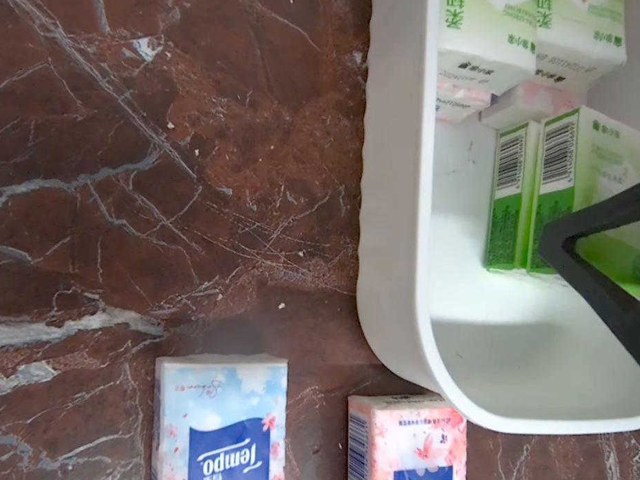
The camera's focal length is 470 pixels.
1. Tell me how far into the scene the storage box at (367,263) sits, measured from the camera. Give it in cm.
21.7 cm
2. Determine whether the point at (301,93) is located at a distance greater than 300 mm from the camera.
no
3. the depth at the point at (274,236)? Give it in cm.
22.1 cm
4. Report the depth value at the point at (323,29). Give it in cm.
24.5 cm
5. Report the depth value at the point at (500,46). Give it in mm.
212 mm
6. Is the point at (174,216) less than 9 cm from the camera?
no
